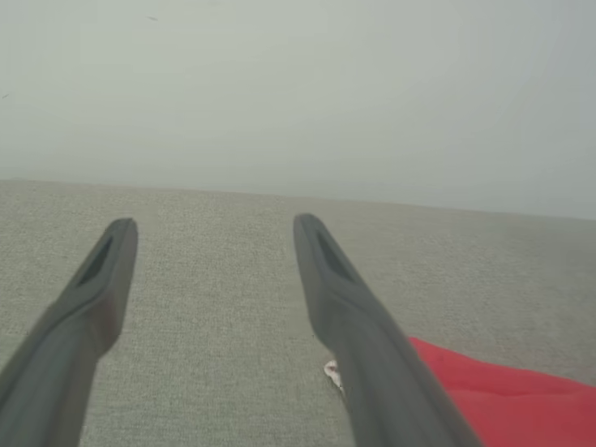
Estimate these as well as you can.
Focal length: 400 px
From the lens, point (114, 45) is about forty-nine centimetres away.
Comparing point (17, 258) with point (542, 5), the nearer to the camera is point (17, 258).
In this image, the depth of point (568, 13) is roughly fifty-nine centimetres.
Point (397, 15) appears at a camera distance of fifty-four centimetres.
Looking at point (160, 407) and point (122, 153), the one further back is point (122, 153).
Between point (397, 15) and point (542, 5), the distance is twenty-one centimetres.
